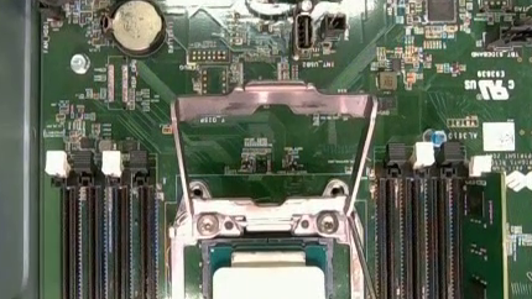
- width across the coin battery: 21 millimetres
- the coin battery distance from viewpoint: 191 millimetres
